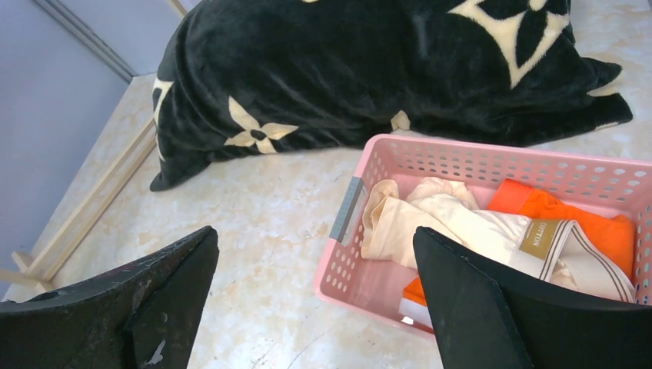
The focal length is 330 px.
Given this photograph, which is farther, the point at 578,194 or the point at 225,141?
the point at 225,141

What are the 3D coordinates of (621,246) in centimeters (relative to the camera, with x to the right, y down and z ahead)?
(28.5, 5.8, 31.7)

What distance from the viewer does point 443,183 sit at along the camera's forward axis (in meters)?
0.42

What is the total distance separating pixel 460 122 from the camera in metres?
0.44

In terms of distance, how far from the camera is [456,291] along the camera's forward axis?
10.5 centimetres

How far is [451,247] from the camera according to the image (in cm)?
11.3

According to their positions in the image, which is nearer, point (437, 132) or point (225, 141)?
point (437, 132)

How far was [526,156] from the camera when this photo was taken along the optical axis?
1.115 feet

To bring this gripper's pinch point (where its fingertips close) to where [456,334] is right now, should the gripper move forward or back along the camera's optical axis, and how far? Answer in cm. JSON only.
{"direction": "back", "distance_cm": 4.5}

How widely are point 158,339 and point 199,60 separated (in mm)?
452

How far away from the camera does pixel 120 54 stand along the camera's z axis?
908mm

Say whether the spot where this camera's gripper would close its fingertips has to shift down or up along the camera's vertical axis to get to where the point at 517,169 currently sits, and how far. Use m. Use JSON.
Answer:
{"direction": "up", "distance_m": 0.039}

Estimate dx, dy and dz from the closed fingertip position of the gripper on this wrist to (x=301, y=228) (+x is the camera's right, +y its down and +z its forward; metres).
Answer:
(-0.032, 0.041, 0.341)

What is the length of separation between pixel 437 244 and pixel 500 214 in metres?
0.28

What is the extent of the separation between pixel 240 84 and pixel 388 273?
1.052ft

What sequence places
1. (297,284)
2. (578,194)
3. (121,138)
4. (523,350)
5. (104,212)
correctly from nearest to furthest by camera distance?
(523,350) < (578,194) < (297,284) < (104,212) < (121,138)

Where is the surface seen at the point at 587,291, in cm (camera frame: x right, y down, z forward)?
(23.8, 9.6, 29.9)

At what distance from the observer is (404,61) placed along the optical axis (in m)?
0.40

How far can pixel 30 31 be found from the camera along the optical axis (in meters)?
0.75

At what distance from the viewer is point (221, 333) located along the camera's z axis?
1.496ft

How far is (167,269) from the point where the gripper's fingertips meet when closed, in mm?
66

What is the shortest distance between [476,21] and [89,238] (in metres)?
0.76

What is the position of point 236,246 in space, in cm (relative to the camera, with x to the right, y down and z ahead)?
(-14.0, 9.3, 51.8)

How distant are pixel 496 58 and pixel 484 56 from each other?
1.2cm

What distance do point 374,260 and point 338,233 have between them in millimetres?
83

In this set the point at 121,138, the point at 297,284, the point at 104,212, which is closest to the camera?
the point at 297,284

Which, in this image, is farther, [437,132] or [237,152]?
[237,152]
